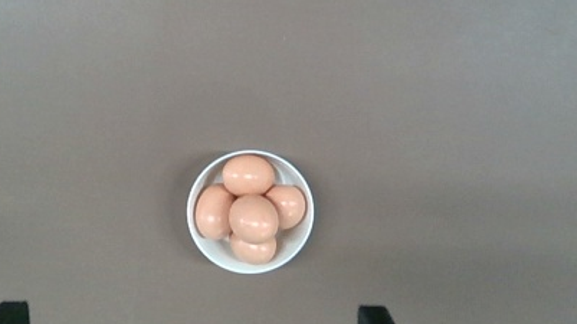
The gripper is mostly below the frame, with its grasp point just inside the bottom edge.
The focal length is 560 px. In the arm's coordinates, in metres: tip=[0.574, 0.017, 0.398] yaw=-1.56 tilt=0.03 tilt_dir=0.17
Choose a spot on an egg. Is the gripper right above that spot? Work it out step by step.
Egg: at (246, 173)
Where the gripper would land: (222, 139)
Error right in the picture ≈ 0.023 m
Error up in the picture ≈ -0.026 m
Picture right, in the arm's axes = (cos(yaw), sin(yaw)) = (cos(-1.56), sin(-1.56)) = (0.011, -1.000)
Picture up, in the arm's axes = (-sin(yaw), cos(yaw)) = (1.000, 0.011)
Move = error right × picture right + error up × picture up = 0.023 × (0.011, -1.000) + (-0.026) × (1.000, 0.011) = (-0.026, -0.023) m
New position = tip + move = (0.574, 0.017) + (-0.026, -0.023) = (0.548, -0.006) m
Length of the move = √((-0.026)² + (-0.023)²) = 0.035 m
Lined up (within 0.02 m)? 0.035 ≥ 0.02, so no
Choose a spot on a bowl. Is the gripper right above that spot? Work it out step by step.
Bowl: at (217, 249)
Where the gripper would land: (222, 139)
Error right in the picture ≈ -0.006 m
Error up in the picture ≈ -0.102 m
Picture right, in the arm's axes = (cos(yaw), sin(yaw)) = (cos(-1.56), sin(-1.56)) = (0.011, -1.000)
Picture up, in the arm's axes = (-sin(yaw), cos(yaw)) = (1.000, 0.011)
Move = error right × picture right + error up × picture up = -0.006 × (0.011, -1.000) + (-0.102) × (1.000, 0.011) = (-0.102, 0.005) m
New position = tip + move = (0.574, 0.017) + (-0.102, 0.005) = (0.472, 0.022) m
Length of the move = √((-0.102)² + 0.005²) = 0.102 m
Lined up (within 0.02 m)? 0.102 ≥ 0.02, so no
